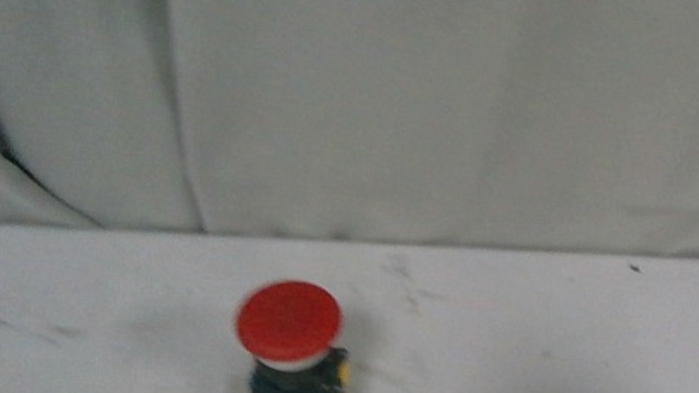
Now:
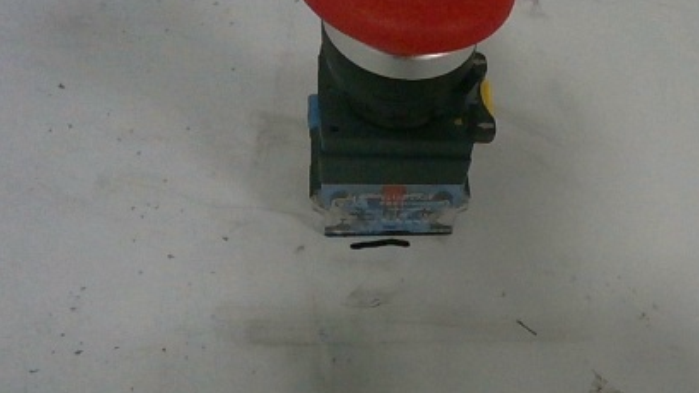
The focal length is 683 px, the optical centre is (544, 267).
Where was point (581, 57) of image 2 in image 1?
[437, 337]
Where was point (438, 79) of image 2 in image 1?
[305, 369]
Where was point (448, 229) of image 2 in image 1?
out of view
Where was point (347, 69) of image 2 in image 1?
[258, 364]
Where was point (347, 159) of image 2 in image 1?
out of view
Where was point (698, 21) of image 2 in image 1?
[523, 311]
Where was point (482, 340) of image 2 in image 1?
out of view
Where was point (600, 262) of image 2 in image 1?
out of view
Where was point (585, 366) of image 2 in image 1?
out of view
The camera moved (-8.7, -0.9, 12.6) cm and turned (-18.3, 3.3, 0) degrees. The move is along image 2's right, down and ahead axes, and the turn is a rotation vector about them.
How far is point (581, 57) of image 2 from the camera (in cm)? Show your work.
Same point in image 1: (437, 337)
Lens distortion: small
With the camera's turn undone = (437, 337) rotated by (18.3, -3.3, 0) degrees = (394, 116)
Parallax in x = 394 − 581 = -187 px
Pixels from centre = 394 − 544 = -150 px
Depth = (focal length × move right − pixels from centre × move ahead) ÷ parallax = (683 × (-8.7) − (-150) × 12.6) ÷ (-187) = (-5942.1 − (-1890)) ÷ (-187) = -4052.1 ÷ (-187) = 21.7 cm
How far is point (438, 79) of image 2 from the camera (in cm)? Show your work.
Same point in image 1: (305, 369)
Lens distortion: small
With the camera's turn undone = (305, 369) rotated by (18.3, -3.3, 0) degrees = (259, 149)
Parallax in x = 259 − 438 = -179 px
Pixels from centre = 259 − 544 = -285 px
Depth = (focal length × move right − pixels from centre × move ahead) ÷ parallax = (683 × (-8.7) − (-285) × 12.6) ÷ (-179) = (-5942.1 − (-3591)) ÷ (-179) = -2351.1 ÷ (-179) = 13.1 cm
